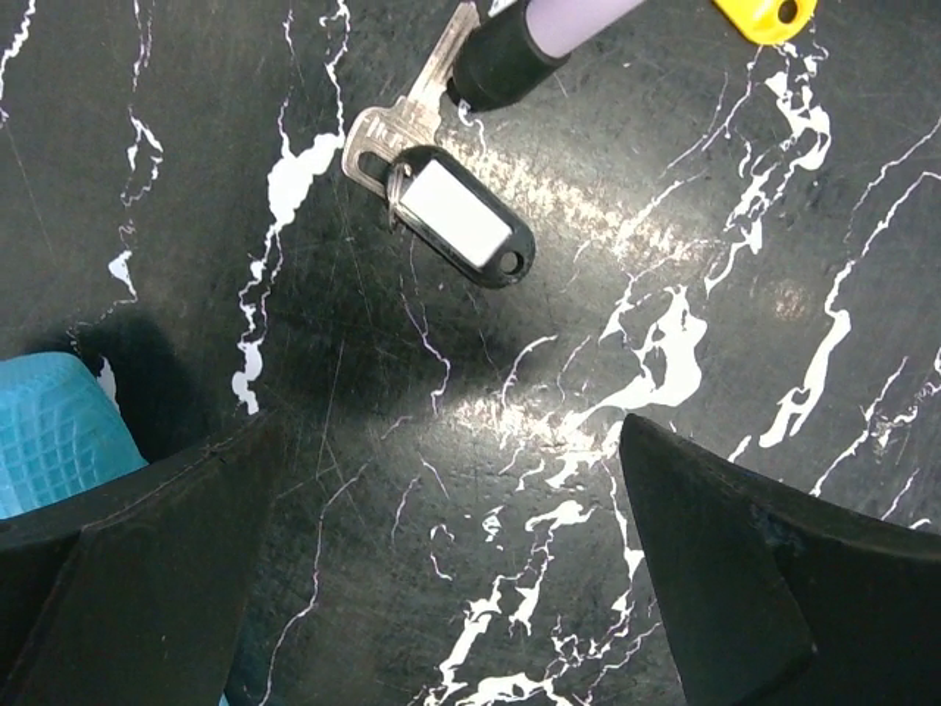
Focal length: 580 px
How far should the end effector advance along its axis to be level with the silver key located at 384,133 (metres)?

Approx. 0.061 metres.

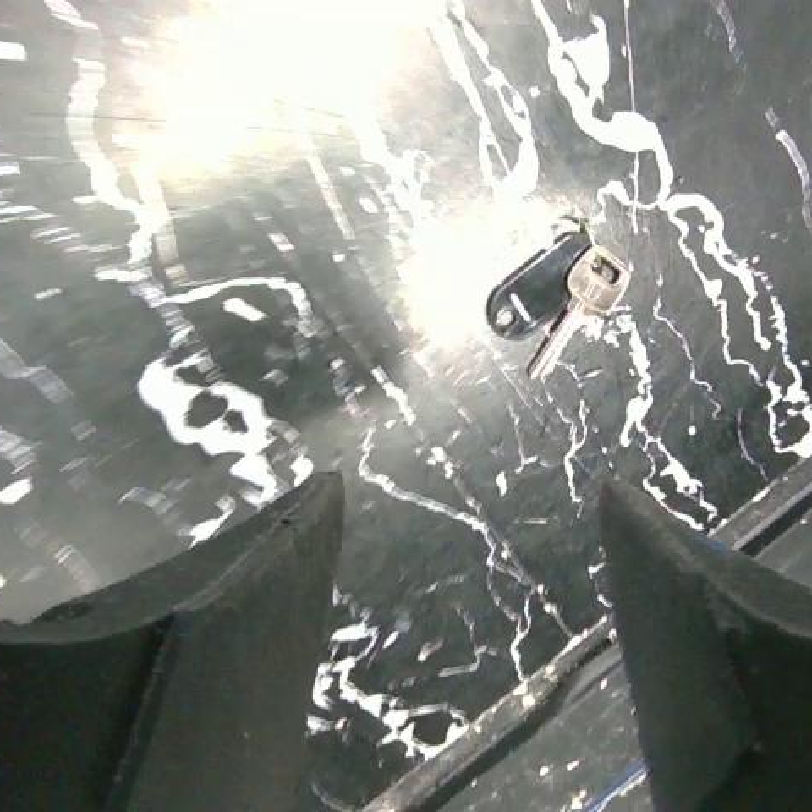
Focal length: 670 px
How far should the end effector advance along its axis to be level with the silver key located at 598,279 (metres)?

Approx. 0.114 metres.

